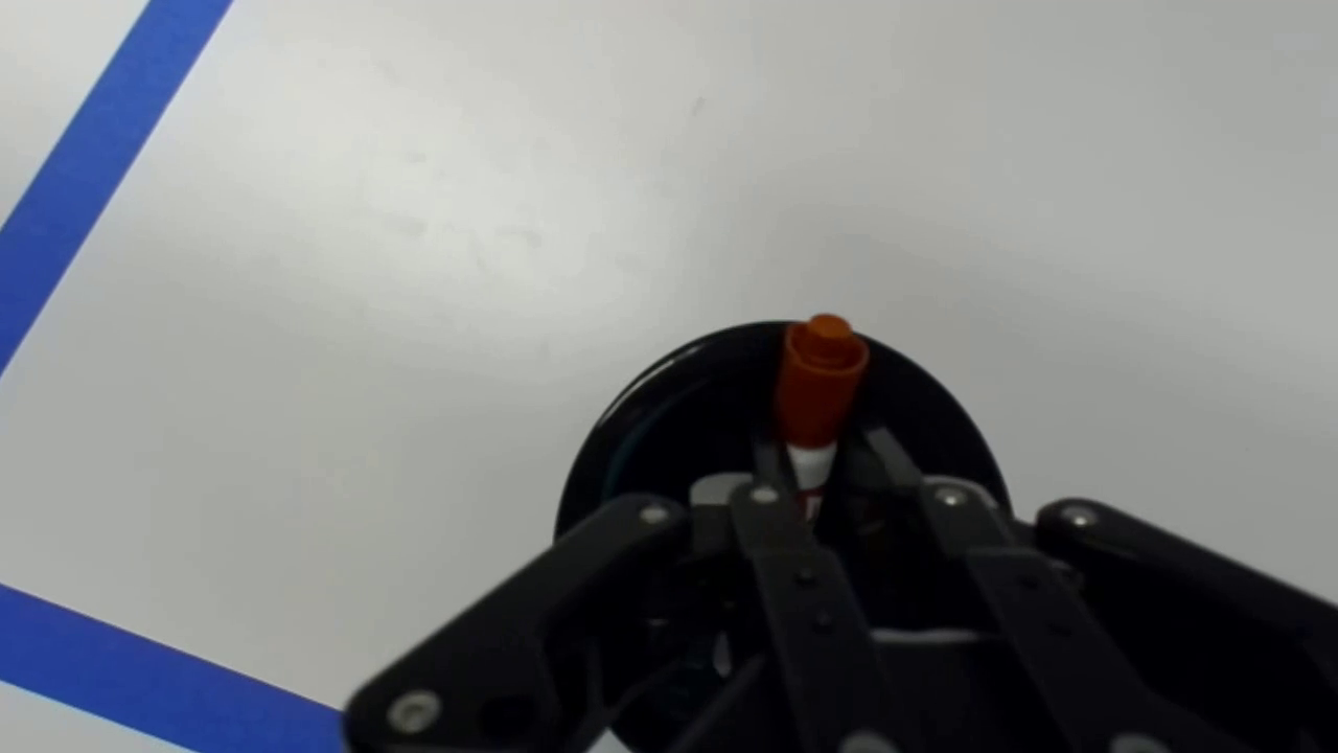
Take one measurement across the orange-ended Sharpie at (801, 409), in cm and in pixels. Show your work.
Actual size ≈ 1.5 cm
Edges: (773, 399), (843, 424)
Size in the image = √((843 - 773)² + (424 - 399)²) = 74 px
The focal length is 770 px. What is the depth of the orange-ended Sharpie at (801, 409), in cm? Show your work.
Depth = focal length × actual size / size in the image = 770 × 1.5 / 74 = 15.6 cm
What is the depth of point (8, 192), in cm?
24.6
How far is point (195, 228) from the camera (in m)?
0.251
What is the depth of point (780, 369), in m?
0.162
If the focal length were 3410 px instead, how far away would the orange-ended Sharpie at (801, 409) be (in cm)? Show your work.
Depth = focal length × actual size / size in the image = 3410 × 1.5 / 74 = 69.1 cm
